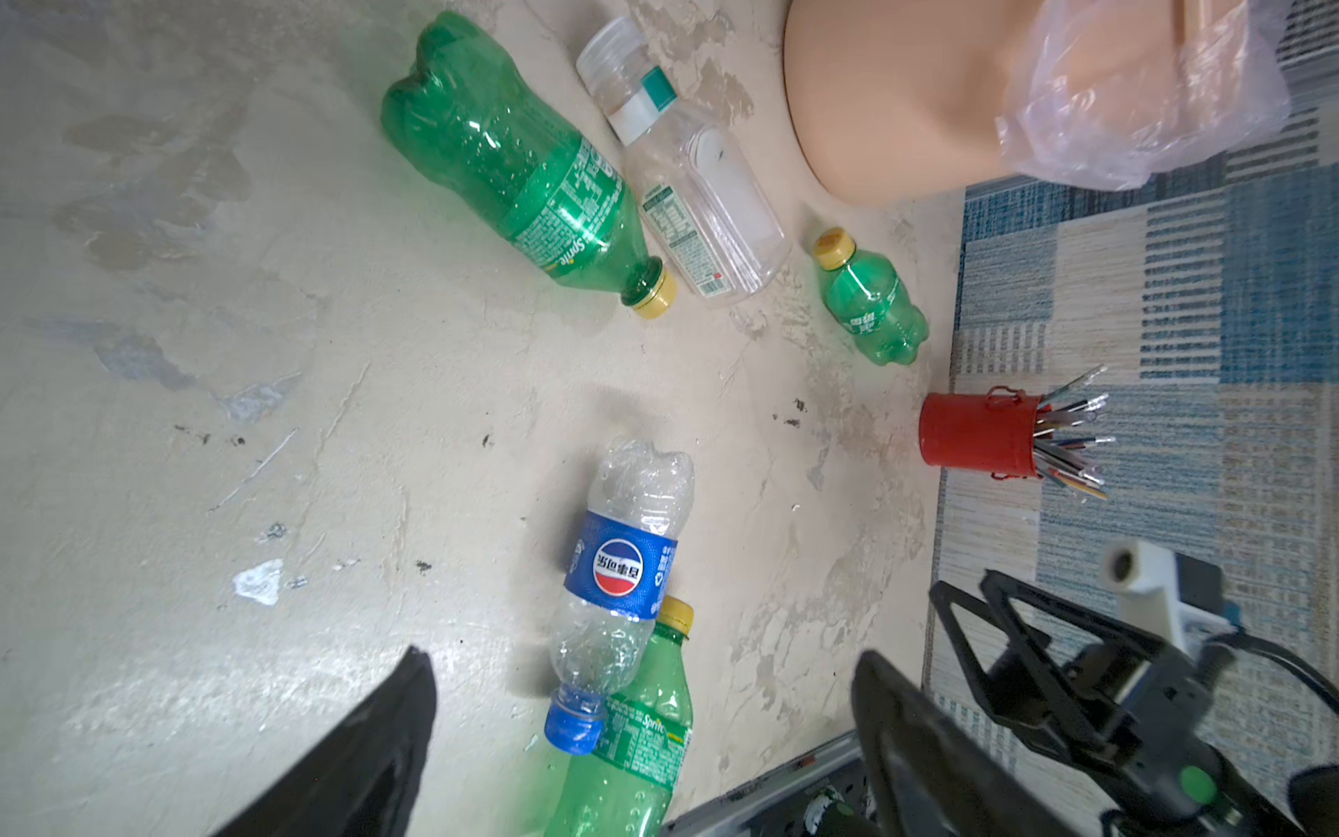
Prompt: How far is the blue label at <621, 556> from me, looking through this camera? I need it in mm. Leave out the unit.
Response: 246

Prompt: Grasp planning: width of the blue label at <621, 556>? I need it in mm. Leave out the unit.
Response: 52

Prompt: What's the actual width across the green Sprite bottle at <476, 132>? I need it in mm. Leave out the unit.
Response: 57

